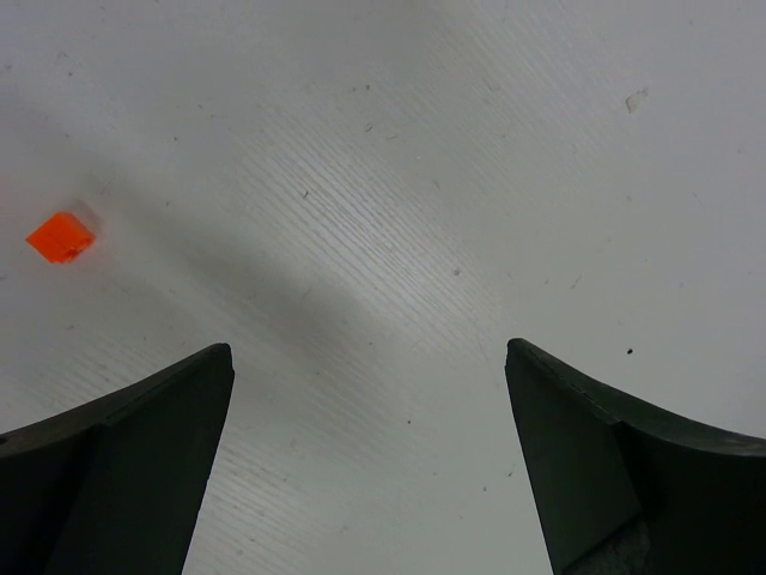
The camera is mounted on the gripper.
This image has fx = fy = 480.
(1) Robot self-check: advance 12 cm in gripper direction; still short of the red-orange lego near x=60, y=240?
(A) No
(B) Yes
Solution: (A)
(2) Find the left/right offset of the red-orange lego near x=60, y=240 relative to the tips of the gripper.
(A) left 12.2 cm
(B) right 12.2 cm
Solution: (A)
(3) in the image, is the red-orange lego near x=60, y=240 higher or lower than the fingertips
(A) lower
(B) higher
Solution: (B)
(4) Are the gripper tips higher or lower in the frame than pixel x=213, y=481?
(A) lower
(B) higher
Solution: (B)
